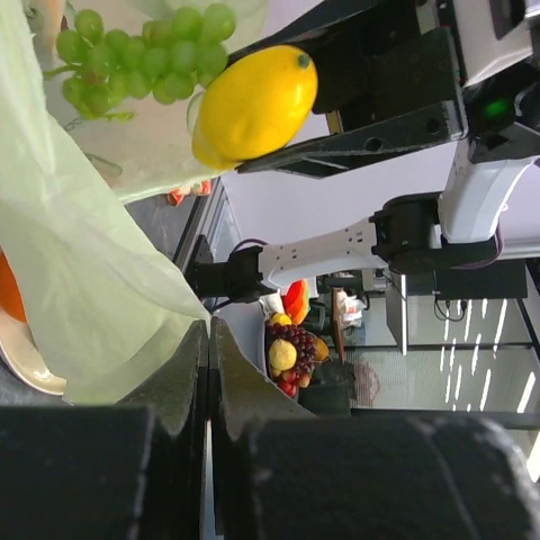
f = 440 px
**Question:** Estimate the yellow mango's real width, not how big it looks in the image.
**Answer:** 5.2 centimetres

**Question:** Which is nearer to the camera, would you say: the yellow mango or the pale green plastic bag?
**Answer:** The pale green plastic bag

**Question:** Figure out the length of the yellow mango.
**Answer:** 7.9 centimetres

